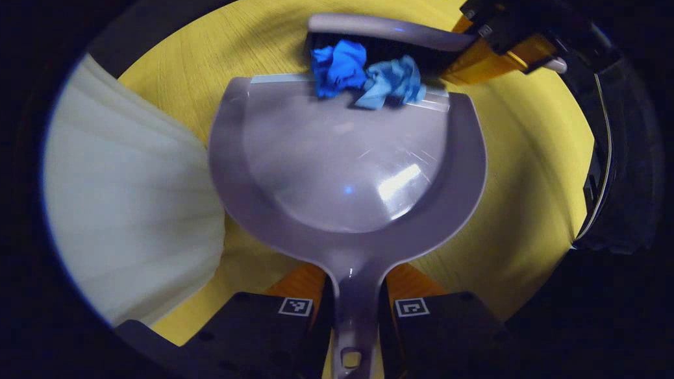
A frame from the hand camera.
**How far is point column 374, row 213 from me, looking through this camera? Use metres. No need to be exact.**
Estimated at 0.15 m.

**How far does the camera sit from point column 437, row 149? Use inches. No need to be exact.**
I'd say 6 in.

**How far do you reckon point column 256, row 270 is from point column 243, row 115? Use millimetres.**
Roughly 151 mm in a straight line.

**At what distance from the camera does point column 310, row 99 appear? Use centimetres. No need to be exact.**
About 14 cm from the camera.

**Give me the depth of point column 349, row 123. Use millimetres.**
Around 146 mm.

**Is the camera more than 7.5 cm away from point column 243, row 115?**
yes

